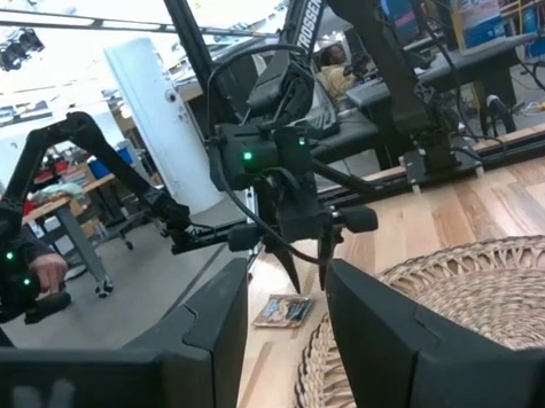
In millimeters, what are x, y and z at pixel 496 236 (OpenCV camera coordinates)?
(279, 41, 482)

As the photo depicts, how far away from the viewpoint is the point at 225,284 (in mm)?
86

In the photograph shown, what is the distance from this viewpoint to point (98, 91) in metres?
4.504

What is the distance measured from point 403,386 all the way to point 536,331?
0.338 m

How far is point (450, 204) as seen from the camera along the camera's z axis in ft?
2.003

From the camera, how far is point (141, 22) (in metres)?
3.932

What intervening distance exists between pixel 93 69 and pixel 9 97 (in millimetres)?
1010

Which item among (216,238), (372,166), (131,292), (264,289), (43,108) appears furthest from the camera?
(43,108)

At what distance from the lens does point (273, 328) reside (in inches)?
18.99

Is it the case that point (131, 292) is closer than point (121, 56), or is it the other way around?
point (131, 292)

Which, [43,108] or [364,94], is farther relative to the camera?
[43,108]

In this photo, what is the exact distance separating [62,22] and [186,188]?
2.048m

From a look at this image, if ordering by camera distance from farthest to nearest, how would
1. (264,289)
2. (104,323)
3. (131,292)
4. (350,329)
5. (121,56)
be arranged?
(121,56)
(131,292)
(104,323)
(264,289)
(350,329)

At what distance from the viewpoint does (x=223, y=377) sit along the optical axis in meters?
0.068

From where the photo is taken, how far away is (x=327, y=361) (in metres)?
0.385

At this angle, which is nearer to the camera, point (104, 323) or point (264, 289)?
point (264, 289)

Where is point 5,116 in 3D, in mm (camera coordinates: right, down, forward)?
(-3120, -1025, 4156)

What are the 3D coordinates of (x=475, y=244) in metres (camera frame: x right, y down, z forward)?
(0.249, 0.050, 0.473)

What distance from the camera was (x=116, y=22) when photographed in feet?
12.530

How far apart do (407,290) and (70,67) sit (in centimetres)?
479.3

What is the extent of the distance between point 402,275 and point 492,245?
110 mm

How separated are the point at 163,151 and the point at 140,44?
3.425 ft

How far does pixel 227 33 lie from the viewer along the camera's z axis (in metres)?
4.660
